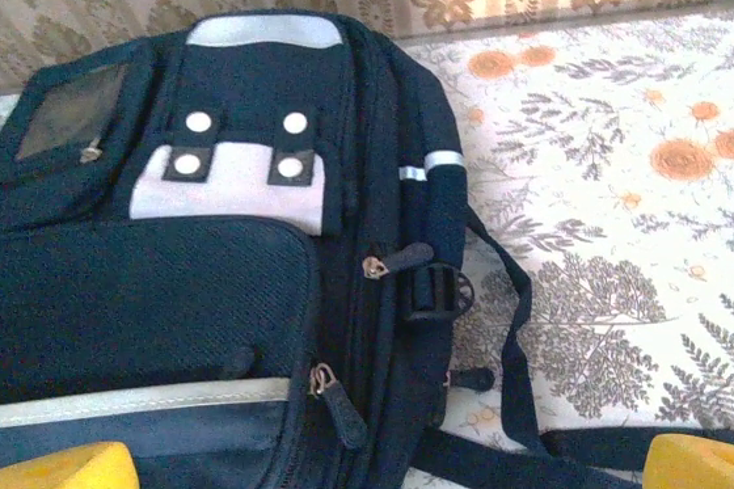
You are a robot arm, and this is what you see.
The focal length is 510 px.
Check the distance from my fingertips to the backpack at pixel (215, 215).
approx 0.210 meters

